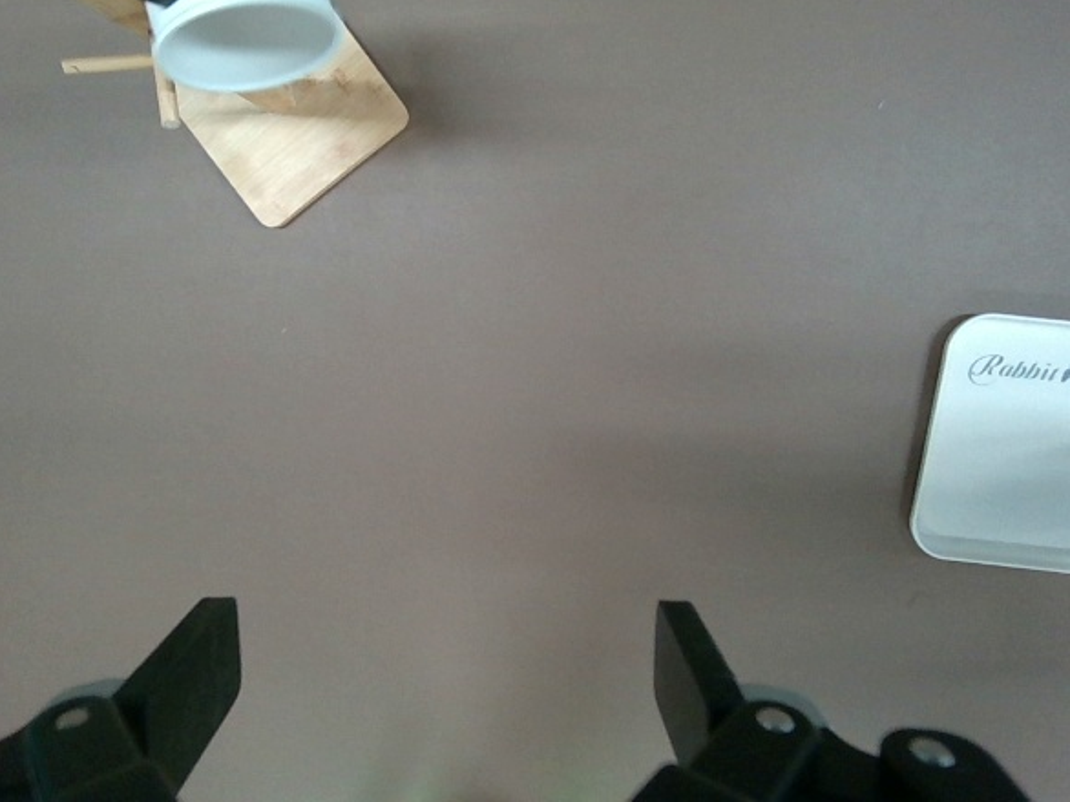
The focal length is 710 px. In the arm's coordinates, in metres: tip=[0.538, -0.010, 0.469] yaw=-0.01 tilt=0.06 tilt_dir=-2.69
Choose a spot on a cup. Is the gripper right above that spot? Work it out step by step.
Cup: at (243, 21)
Spot straight below the gripper: (511, 378)
Error right in the image ≈ -0.108 m
Error up in the image ≈ 0.203 m
Image right, in the arm's axes = (cos(yaw), sin(yaw)) = (cos(-0.01), sin(-0.01)) = (1.000, -0.010)
Image up, in the arm's axes = (-sin(yaw), cos(yaw)) = (0.010, 1.000)
Move = error right × image right + error up × image up = -0.108 × (1.000, -0.010) + 0.203 × (0.010, 1.000) = (-0.106, 0.204) m
Target = tip + move = (0.538, -0.010) + (-0.106, 0.204) = (0.432, 0.194) m
Length of the move = √((-0.106)² + 0.204²) = 0.230 m
Lined up (within 0.02 m)? 0.230 ≥ 0.02, so no
